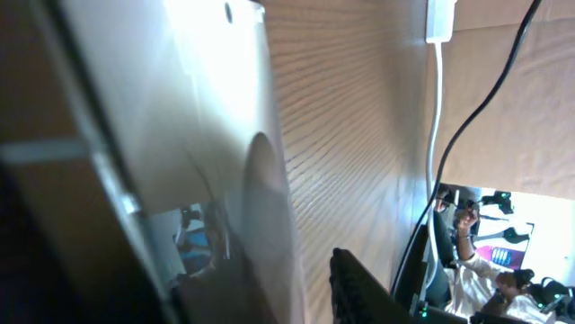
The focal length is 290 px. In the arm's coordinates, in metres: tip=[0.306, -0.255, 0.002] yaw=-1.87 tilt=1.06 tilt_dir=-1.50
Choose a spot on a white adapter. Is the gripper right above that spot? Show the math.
White adapter: at (437, 36)
Where the gripper would land: (251, 254)
Gap right in the image ≈ 0.341 m
Gap up in the image ≈ 0.154 m
Image right, in the arm's axes = (cos(yaw), sin(yaw)) = (cos(-1.87), sin(-1.87)) = (-0.295, -0.956)
Image up, in the arm's axes = (-sin(yaw), cos(yaw)) = (0.956, -0.295)
Move = gap right × image right + gap up × image up = 0.341 × (-0.295, -0.956) + 0.154 × (0.956, -0.295) = (0.047, -0.371) m
Goal = tip + move = (0.306, -0.255) + (0.047, -0.371) = (0.353, -0.626) m
Distance to move = √(0.047² + (-0.371)²) = 0.374 m
Lined up (within 0.02 m)? 0.374 ≥ 0.02, so no
